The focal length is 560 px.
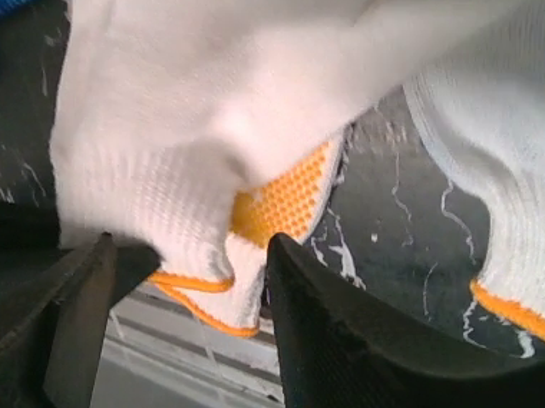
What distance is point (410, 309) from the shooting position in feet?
0.777

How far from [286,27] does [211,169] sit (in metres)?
0.065

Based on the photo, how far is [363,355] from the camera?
75mm

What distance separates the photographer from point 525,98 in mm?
164

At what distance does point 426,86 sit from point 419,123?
0.012m

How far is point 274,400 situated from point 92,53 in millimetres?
217

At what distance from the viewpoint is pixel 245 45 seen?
0.191 m

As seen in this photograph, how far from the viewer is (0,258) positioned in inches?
8.32

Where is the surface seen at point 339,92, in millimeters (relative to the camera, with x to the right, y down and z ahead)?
(22, -37, 188)

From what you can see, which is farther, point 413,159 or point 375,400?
point 413,159

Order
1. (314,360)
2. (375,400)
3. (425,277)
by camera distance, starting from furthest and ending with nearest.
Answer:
1. (425,277)
2. (314,360)
3. (375,400)

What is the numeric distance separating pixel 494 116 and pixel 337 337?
4.42 inches

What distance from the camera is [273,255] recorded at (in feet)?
0.471

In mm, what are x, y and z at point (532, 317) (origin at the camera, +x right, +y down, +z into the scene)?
(82, 36, 192)

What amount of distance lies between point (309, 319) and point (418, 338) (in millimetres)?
23

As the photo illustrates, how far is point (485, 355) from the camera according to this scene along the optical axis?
79 mm

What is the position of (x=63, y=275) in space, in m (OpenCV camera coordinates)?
(-0.040, 0.014, 0.106)

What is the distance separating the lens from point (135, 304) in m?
0.371

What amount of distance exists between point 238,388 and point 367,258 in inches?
5.89

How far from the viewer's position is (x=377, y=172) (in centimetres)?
21.3

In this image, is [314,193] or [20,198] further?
[20,198]

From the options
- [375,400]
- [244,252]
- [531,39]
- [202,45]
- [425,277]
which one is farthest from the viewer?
[244,252]

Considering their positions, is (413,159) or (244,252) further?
(244,252)
